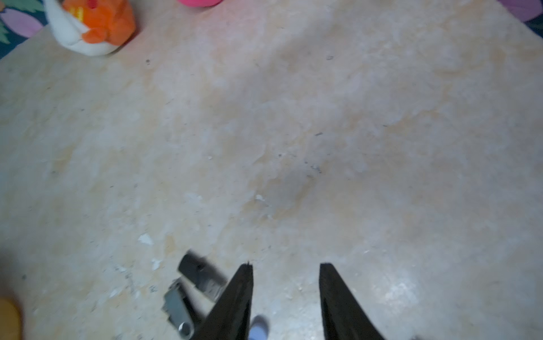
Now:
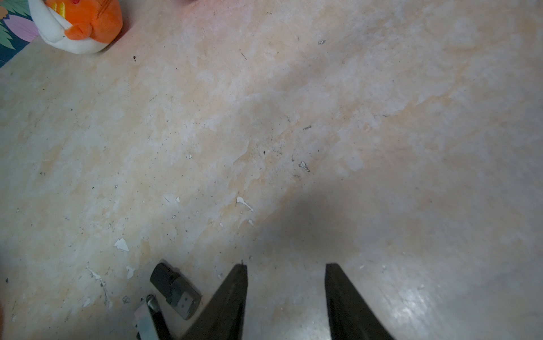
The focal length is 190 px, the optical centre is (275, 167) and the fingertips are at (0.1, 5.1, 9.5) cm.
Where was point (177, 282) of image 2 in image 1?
[203, 271]
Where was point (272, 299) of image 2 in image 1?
[291, 281]
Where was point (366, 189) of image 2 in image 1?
[370, 188]
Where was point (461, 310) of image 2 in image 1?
[444, 282]
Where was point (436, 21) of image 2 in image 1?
[427, 46]
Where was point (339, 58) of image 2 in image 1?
[345, 73]
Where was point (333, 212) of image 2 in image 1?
[341, 207]
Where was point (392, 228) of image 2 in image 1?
[390, 219]
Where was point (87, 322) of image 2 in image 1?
[115, 311]
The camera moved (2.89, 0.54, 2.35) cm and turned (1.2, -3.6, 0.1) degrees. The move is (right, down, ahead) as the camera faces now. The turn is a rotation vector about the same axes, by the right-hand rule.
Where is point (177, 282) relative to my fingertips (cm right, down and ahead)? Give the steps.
Same point in image 1: (203, 271)
Lens distortion: small
With the camera's turn undone = (203, 271) rotated by (-1.2, 3.6, -0.1) degrees = (216, 274)
Parallax in x = 216 - 177 = 39 px
Pixels from centre = 216 - 275 = -59 px
Depth = (focal length · move right - pixels from centre · move ahead) / parallax = (190 · 2.89 - (-59) · 2.35) / 39 = (549.1 - (-138.65)) / 39 = 687.75 / 39 = 17.6 cm
Right of the camera ≈ -9.2 cm
Down from the camera ≈ 10.0 cm
Offset = (right, down, depth) - fingertips = (-9.2, 10.0, 17.6) - (0.1, 5.1, 9.5) = (-9.3, 4.9, 8.1) cm
Between the fingers? no
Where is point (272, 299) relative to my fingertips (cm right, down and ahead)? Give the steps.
Same point in image 1: (291, 281)
Lens distortion: small
With the camera's turn undone = (291, 281) rotated by (-1.2, 3.6, -0.1) degrees = (304, 287)
Parallax in x = 304 - 272 = 32 px
Pixels from centre = 304 - 275 = 29 px
Depth = (focal length · move right - pixels from centre · move ahead) / parallax = (190 · 2.89 - 29 · 2.35) / 32 = (549.1 - 68.15) / 32 = 480.95 / 32 = 15.0 cm
Right of the camera ≈ -0.3 cm
Down from the camera ≈ 9.8 cm
Offset = (right, down, depth) - fingertips = (-0.3, 9.8, 15.0) - (0.1, 5.1, 9.5) = (-0.4, 4.7, 5.5) cm
Between the fingers? no
